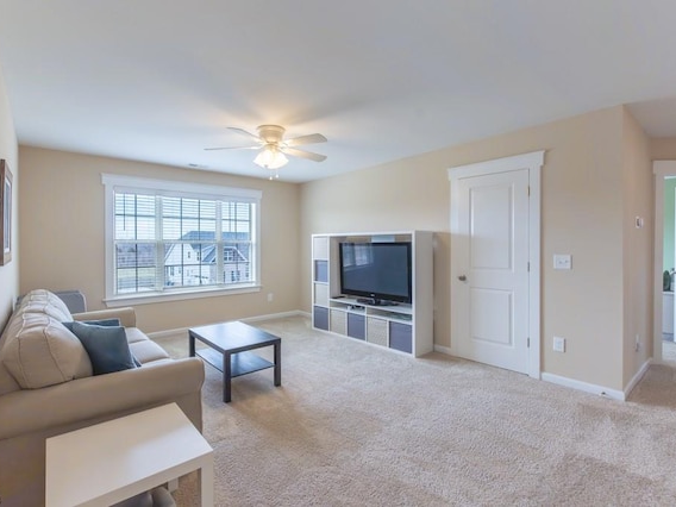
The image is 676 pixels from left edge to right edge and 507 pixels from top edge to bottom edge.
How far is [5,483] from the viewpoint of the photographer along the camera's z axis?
145 centimetres

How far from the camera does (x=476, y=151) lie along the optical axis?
3.88 m

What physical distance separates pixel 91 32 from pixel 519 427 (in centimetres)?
362

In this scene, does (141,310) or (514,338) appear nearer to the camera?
(514,338)

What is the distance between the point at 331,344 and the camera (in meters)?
4.51

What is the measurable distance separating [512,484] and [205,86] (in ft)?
10.3

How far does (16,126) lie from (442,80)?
382cm

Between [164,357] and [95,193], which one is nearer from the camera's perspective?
[164,357]

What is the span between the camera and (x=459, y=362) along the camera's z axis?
3903 millimetres

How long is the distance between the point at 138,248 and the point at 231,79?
3233mm

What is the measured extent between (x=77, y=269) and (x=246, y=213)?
2461mm

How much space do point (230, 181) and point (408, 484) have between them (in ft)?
15.6

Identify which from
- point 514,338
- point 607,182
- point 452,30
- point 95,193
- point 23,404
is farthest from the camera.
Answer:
point 95,193

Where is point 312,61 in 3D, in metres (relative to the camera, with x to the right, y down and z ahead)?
(-0.16, -1.19, 2.20)

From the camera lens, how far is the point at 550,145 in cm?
334

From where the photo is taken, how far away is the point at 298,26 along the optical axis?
186cm

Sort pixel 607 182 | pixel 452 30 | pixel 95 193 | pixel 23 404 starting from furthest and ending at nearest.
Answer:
pixel 95 193 → pixel 607 182 → pixel 452 30 → pixel 23 404

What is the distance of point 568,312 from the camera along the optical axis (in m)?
3.25

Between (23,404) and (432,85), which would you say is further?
(432,85)

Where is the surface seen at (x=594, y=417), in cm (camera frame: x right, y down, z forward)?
(191, 122, 270)

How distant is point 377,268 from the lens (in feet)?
14.9

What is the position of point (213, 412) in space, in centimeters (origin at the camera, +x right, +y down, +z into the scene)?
(-96, 123, 270)

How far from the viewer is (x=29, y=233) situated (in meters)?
3.87
